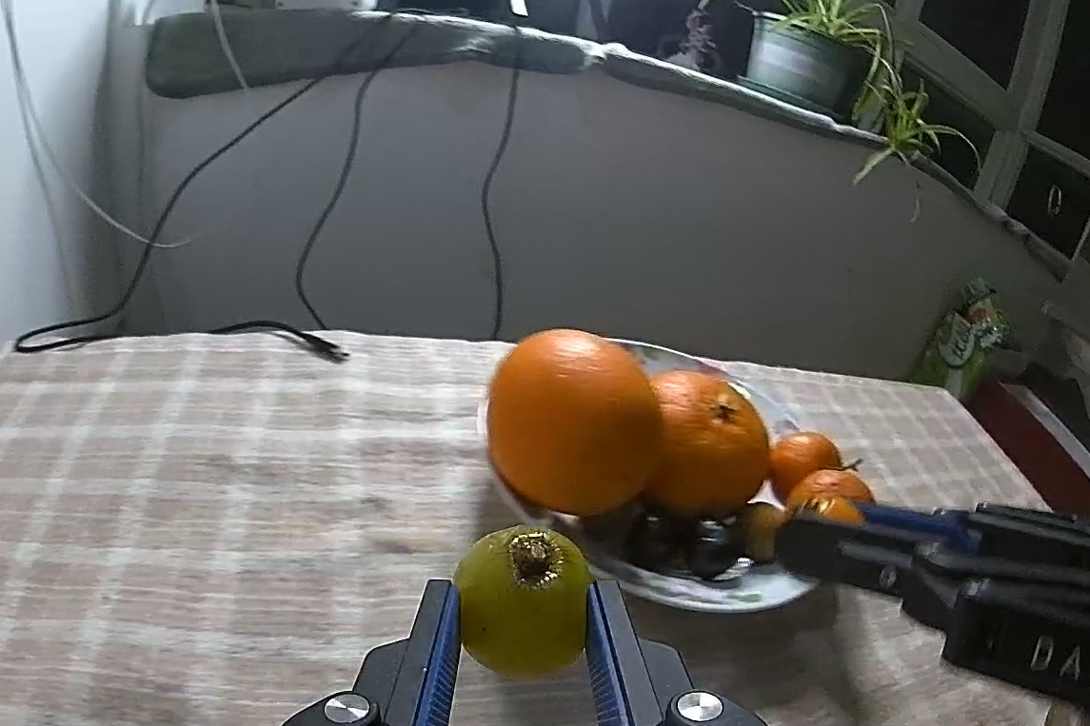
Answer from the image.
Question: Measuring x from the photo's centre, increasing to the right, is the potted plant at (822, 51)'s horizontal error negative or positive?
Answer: positive

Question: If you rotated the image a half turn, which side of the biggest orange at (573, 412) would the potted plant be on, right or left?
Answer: left

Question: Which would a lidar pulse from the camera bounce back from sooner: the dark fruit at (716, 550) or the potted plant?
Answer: the dark fruit

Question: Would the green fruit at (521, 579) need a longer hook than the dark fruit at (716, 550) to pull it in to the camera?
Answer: no

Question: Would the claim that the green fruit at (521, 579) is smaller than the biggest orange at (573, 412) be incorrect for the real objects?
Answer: no

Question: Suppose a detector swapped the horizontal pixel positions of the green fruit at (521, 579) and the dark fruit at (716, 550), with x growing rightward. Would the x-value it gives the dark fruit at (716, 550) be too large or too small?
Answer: too small

